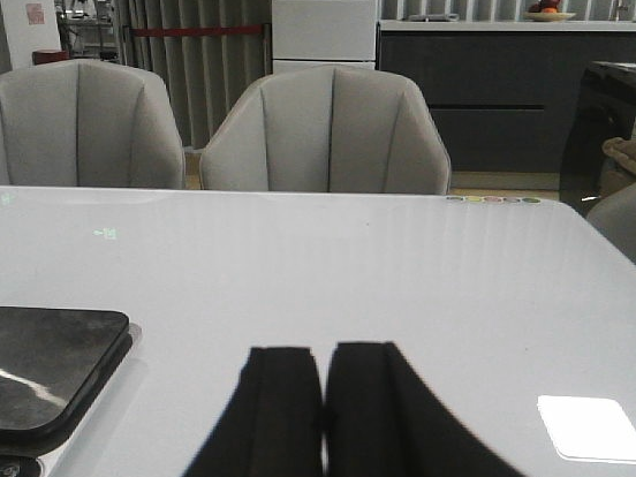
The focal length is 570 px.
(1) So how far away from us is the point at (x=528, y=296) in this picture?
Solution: It's roughly 23.1 inches from the lens.
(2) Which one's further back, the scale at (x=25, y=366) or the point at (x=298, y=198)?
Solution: The point at (x=298, y=198), it's more distant.
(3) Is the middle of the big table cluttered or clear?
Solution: Clear
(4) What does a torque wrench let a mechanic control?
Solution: It lets a mechanic control how tightly a bolt or nut is turned.
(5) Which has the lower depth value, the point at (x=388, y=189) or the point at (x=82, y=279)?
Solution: Closer: the point at (x=82, y=279)
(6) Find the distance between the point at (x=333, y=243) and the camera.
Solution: Depth: 27.9 inches.
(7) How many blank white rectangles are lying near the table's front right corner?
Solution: There is one white rectangle there.
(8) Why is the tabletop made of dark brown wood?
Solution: The tabletop isn't dark brown; it's white.
